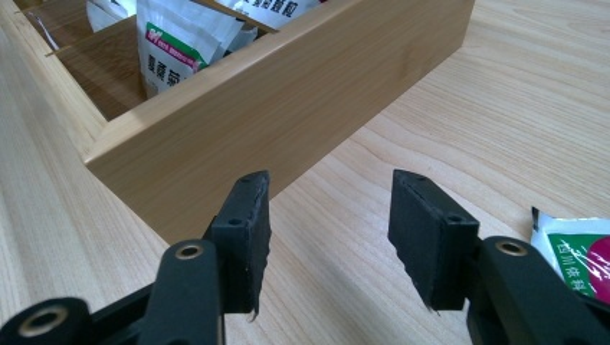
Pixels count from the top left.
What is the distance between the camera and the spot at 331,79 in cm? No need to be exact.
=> It's roughly 14 centimetres from the lens.
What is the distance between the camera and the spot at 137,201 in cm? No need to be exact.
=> It's roughly 11 centimetres from the lens.
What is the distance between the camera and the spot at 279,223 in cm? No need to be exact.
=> It's roughly 15 centimetres from the lens.
